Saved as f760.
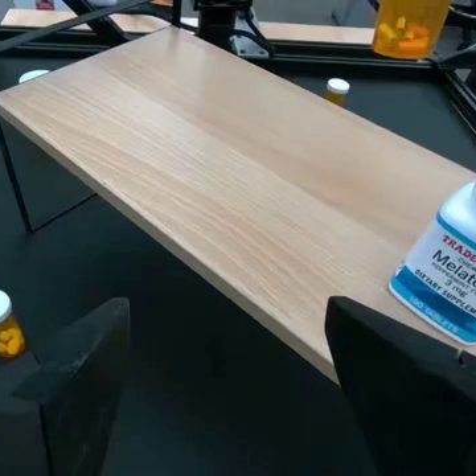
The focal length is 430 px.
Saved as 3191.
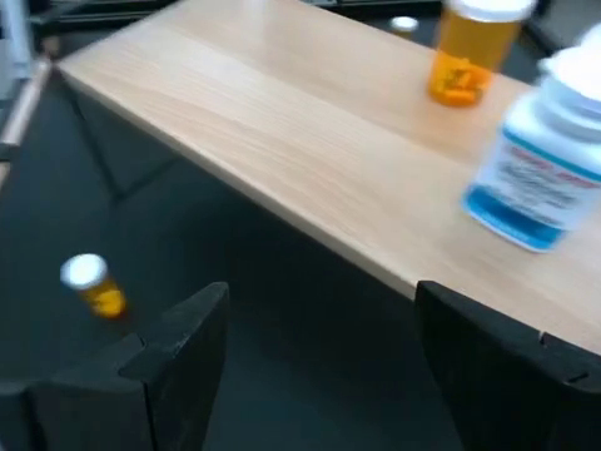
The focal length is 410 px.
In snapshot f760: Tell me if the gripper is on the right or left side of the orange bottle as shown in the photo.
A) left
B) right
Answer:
A)
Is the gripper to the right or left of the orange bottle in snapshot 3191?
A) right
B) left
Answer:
A)
